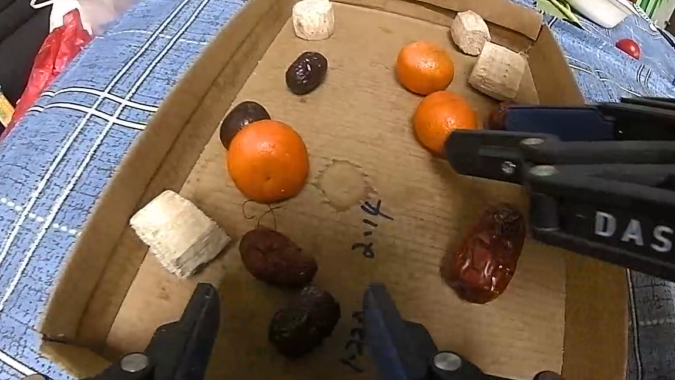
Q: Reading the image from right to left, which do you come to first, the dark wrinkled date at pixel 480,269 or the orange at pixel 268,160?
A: the dark wrinkled date
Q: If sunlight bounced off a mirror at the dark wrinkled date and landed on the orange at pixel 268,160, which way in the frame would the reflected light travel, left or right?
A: left
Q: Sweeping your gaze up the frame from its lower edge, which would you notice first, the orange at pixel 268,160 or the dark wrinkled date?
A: the dark wrinkled date
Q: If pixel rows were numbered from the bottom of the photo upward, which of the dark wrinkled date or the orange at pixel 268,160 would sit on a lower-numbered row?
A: the dark wrinkled date
